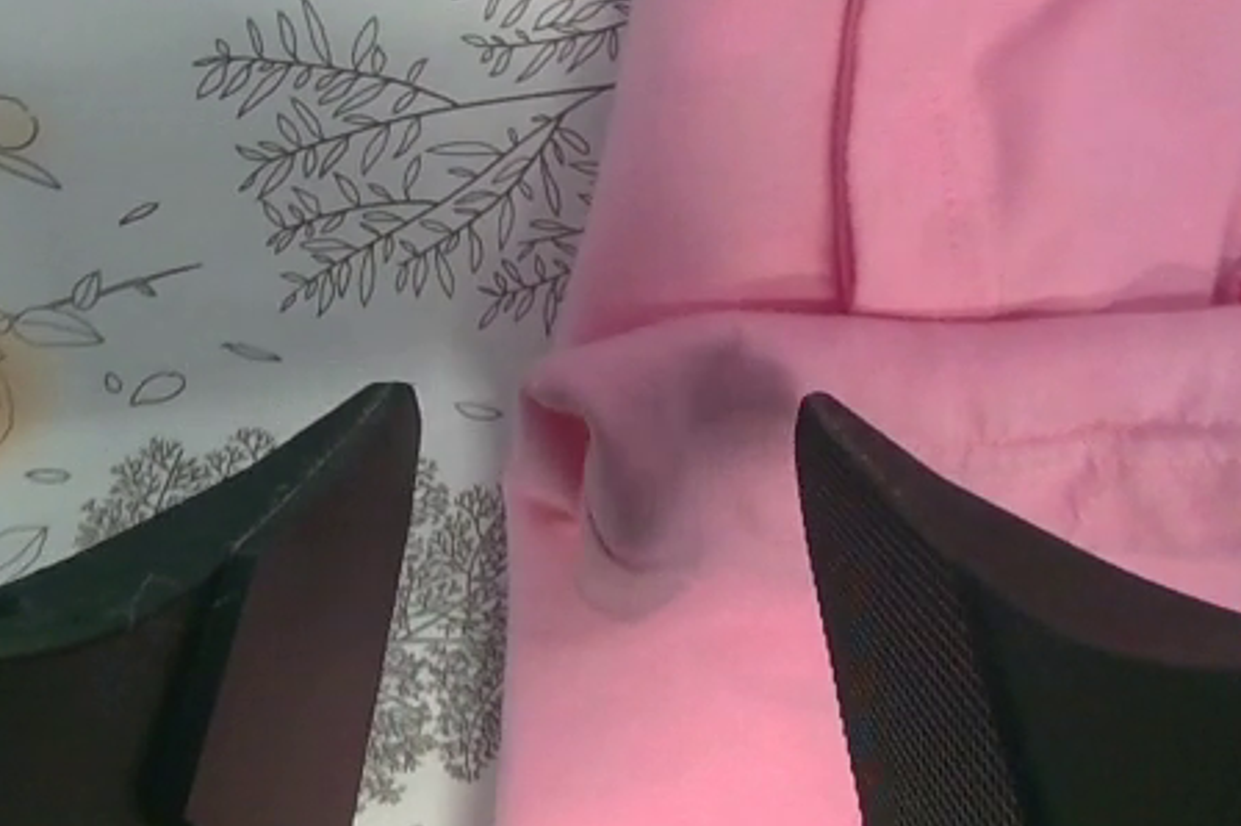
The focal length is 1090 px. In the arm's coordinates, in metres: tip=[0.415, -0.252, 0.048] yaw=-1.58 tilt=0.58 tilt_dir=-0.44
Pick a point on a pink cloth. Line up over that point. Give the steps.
Pink cloth: pixel (1062, 128)
Where the gripper would land: (576, 380)
Offset right in the image ≈ 0.075 m
Offset up in the image ≈ 0.035 m
Image right, in the arm's axes = (cos(yaw), sin(yaw)) = (cos(-1.58), sin(-1.58)) = (-0.009, -1.000)
Image up, in the arm's axes = (-sin(yaw), cos(yaw)) = (1.000, -0.009)
Move = offset right * image right + offset up * image up = 0.075 * (-0.009, -1.000) + 0.035 * (1.000, -0.009) = (0.034, -0.075) m
Target = tip + move = (0.415, -0.252) + (0.034, -0.075) = (0.449, -0.327) m
Distance to move = sqrt(0.034^2 + (-0.075)^2) = 0.082 m
Lined up already (within 0.02 m)? 0.082 >= 0.02, so no
